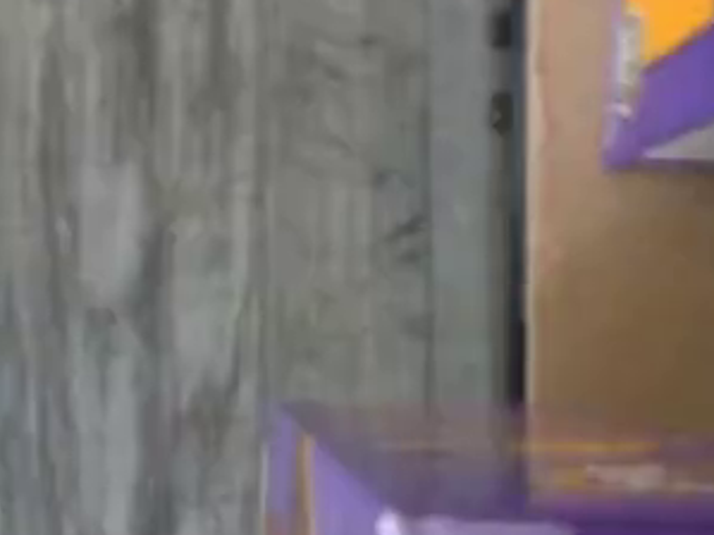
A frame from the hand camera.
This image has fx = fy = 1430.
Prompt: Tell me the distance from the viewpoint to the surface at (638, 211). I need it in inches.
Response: 13.5

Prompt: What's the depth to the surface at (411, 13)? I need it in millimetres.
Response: 409

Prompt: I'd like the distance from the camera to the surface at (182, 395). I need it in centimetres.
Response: 40.0

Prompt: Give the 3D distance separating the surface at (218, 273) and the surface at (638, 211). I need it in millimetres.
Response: 120

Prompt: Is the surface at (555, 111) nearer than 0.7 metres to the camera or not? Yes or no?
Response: yes

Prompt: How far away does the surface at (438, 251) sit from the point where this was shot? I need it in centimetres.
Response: 40.8

